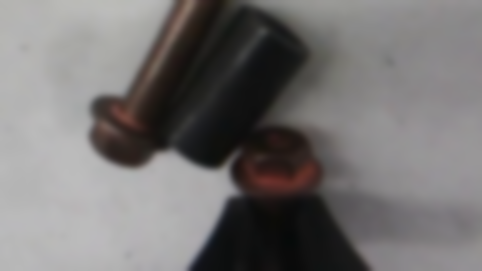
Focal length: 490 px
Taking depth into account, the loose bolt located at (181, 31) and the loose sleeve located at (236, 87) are 17 mm apart.
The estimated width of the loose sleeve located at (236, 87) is 17 mm.
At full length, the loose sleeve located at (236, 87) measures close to 35 mm.
